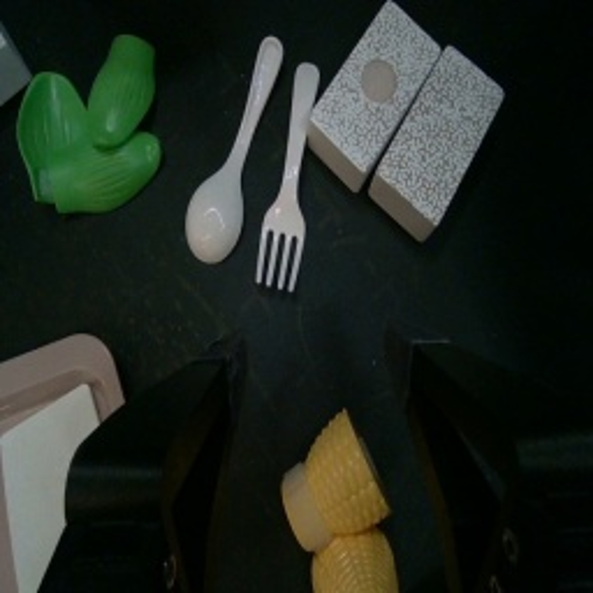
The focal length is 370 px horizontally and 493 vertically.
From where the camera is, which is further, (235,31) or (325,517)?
(235,31)

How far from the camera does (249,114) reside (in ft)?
0.680

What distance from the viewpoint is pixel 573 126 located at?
0.715 feet

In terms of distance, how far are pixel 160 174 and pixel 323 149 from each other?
0.092m

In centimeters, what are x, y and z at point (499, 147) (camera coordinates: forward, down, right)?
(21.4, -6.6, 11.9)

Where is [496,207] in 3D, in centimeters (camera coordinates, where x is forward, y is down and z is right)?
(20.8, -3.8, 11.4)

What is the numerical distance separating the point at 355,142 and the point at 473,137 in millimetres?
63

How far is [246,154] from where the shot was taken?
8.11 inches

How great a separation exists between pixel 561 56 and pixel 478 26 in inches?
2.10

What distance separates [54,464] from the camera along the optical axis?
0.570ft

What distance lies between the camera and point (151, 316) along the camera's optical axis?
0.194 meters

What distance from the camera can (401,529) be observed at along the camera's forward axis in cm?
18.1

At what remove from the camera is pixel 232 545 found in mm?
178

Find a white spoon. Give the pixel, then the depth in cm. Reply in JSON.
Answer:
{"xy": [228, 174], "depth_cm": 19.8}

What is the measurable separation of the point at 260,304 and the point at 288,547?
0.303ft

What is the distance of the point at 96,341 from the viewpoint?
18.2 centimetres
